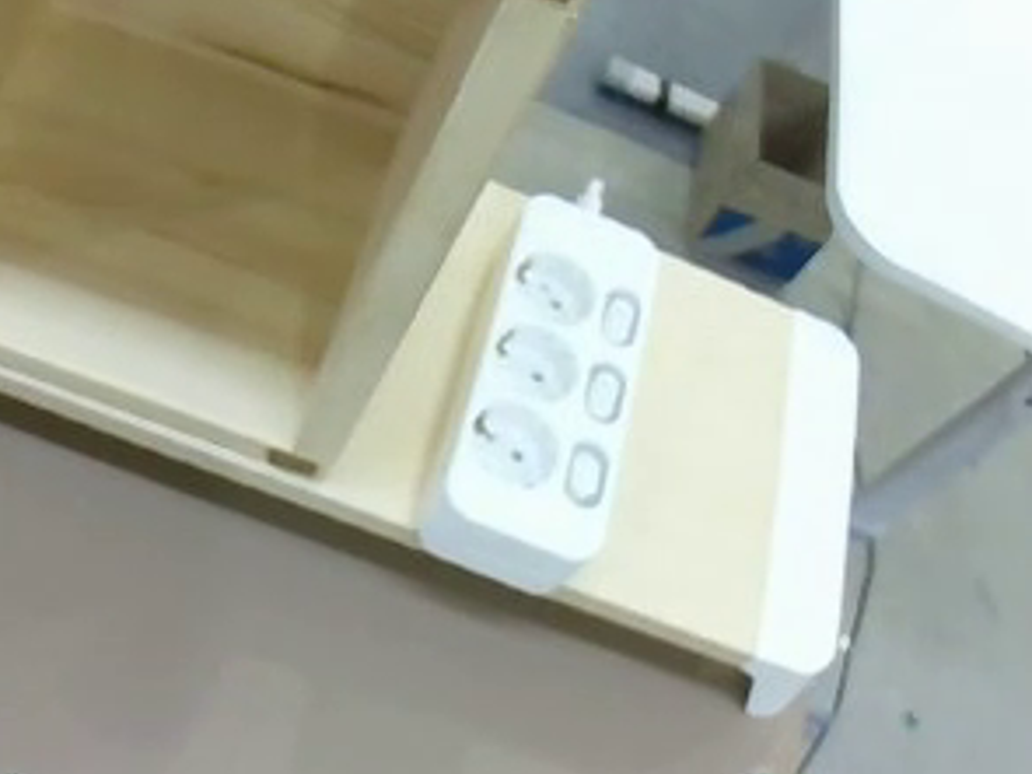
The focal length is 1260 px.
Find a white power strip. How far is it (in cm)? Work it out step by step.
Location: (536, 446)
Edge pixels: (477, 359), (630, 409)
Size in the image = √((630 − 477)² + (409 − 359)²) = 161 px
Real size ≈ 7.0 cm
Distance from the camera = focal length × real size ÷ size in the image = 1260 × 7.0 ÷ 161 = 54.8 cm
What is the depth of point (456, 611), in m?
0.566
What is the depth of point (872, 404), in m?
1.840
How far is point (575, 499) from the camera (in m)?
0.498
